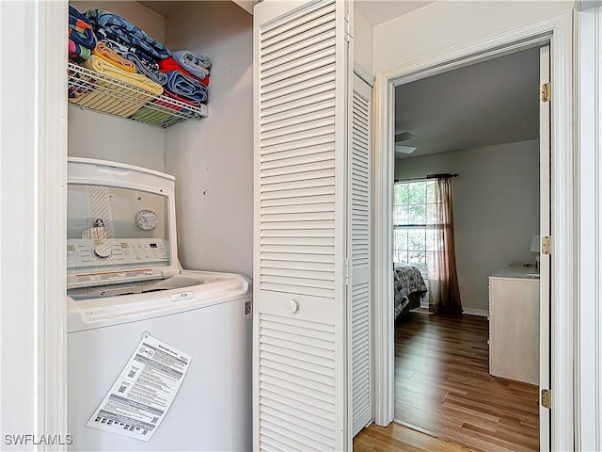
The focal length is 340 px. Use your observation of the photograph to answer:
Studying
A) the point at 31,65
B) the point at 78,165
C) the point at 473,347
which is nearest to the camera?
the point at 31,65

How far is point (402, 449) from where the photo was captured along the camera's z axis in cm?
181

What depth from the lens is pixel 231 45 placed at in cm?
186

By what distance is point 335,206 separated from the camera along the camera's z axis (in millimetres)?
1189

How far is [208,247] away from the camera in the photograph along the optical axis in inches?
75.9

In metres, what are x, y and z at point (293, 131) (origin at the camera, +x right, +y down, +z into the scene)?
(-0.03, -0.36, 1.30)

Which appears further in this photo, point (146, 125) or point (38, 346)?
point (146, 125)

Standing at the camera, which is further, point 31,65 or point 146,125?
point 146,125

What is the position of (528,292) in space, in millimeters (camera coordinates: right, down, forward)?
(1843, 538, 2773)

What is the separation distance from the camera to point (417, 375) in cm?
276

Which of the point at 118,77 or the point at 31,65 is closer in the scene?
the point at 31,65

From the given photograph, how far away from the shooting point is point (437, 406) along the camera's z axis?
2.25 metres

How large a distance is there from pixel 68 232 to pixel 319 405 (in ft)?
4.00

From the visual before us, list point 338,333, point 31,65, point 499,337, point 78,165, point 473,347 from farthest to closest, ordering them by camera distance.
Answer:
point 473,347
point 499,337
point 78,165
point 338,333
point 31,65

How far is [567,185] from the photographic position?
1.46 meters

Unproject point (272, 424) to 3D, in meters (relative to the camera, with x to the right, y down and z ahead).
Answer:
(-0.11, 0.78, 1.35)

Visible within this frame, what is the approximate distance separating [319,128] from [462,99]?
2.48m

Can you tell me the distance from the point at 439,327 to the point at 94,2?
14.8 ft

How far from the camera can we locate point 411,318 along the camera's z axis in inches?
187

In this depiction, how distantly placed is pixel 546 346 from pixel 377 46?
182 centimetres

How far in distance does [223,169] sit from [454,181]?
171 inches

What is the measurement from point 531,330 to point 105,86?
3.25m

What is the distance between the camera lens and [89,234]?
1.50 metres
